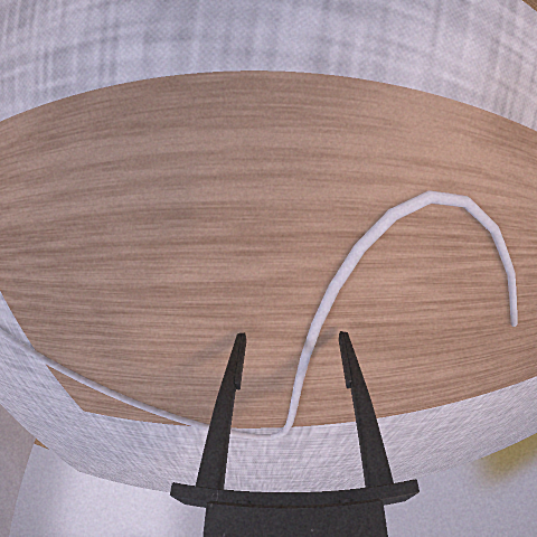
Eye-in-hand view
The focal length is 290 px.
what sideways move puts the gripper in line with the surface at (309,34)?

0.006 m right

Distance the end effector must still advance to draw even with the surface at (309,34)?

0.006 m

What side-to-side motion aligns the claw with the surface at (523,297)?

0.174 m right

